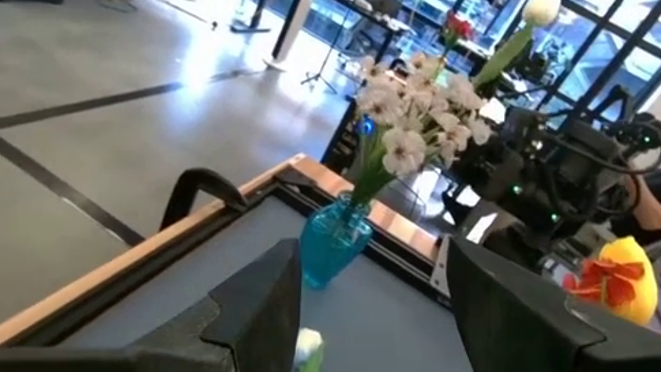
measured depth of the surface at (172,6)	419.6 cm
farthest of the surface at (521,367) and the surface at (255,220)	The surface at (255,220)
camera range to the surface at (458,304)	9.8 cm
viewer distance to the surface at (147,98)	255.5 cm
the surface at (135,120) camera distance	231.2 cm
